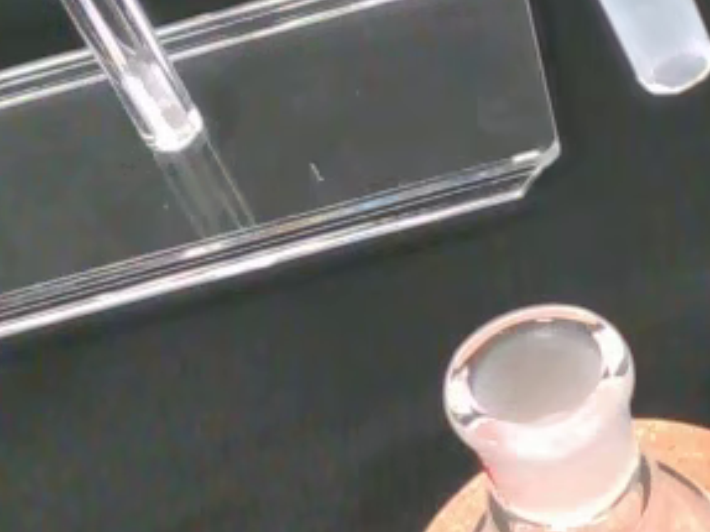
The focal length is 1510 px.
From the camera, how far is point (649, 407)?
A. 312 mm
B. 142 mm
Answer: A
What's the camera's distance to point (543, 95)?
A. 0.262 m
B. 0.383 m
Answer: B
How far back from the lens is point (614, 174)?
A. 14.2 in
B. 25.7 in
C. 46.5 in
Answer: A
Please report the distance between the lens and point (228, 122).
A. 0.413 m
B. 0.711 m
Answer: A
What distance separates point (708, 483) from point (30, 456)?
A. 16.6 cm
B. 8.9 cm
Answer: A
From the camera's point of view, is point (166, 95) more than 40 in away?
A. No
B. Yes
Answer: A
